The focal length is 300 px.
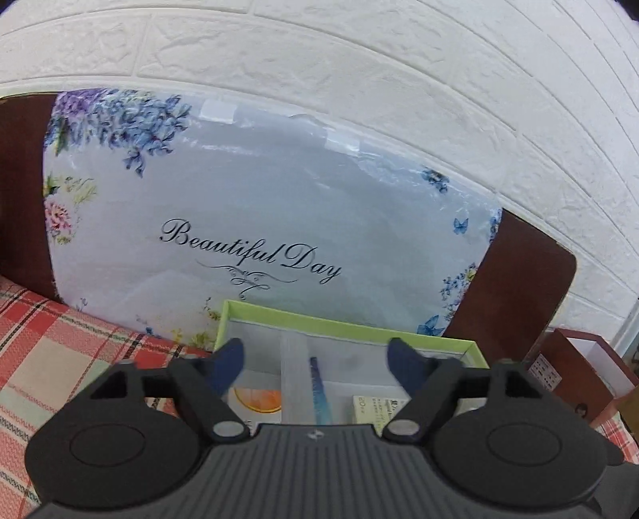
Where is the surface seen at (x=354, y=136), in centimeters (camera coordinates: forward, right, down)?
(23.8, 3.4, -11.6)

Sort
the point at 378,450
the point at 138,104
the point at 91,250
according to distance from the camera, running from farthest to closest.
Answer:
the point at 91,250, the point at 138,104, the point at 378,450

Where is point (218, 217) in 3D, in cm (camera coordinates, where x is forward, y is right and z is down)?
(24.7, -8.5, -4.6)

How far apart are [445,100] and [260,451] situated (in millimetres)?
302

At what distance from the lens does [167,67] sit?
0.198 meters

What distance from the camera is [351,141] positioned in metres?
0.232

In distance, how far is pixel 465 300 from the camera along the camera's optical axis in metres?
0.316

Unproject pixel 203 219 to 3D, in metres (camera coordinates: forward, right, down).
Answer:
(0.247, -0.098, -0.045)

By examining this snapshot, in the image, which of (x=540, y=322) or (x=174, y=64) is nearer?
(x=174, y=64)

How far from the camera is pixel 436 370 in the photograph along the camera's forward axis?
87 mm

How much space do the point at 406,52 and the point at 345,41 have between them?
57mm

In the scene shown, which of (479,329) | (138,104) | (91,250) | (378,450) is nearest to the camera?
(378,450)

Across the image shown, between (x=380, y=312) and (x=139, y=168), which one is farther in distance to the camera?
(x=380, y=312)

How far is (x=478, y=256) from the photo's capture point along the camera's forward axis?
0.289 metres

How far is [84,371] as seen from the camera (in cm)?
21.7

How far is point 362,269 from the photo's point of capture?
0.929 ft

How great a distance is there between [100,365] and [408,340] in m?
0.319

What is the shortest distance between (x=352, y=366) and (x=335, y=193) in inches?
6.89

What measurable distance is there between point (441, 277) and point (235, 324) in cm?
21.4

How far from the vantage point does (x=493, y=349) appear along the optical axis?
362 mm

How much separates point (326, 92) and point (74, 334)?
0.361 metres

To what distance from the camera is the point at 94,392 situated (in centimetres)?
6.4

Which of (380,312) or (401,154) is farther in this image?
(380,312)
